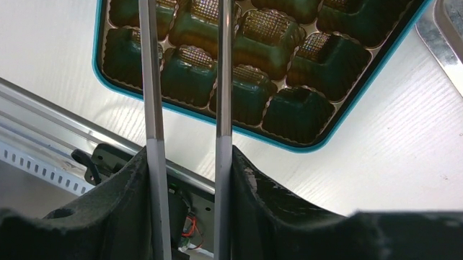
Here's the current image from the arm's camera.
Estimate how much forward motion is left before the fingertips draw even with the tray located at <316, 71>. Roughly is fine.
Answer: roughly 0.09 m
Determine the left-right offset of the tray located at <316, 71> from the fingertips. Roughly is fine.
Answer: 0.09 m to the right
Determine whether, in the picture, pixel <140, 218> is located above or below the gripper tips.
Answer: below
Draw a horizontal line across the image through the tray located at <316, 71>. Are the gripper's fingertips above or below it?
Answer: below
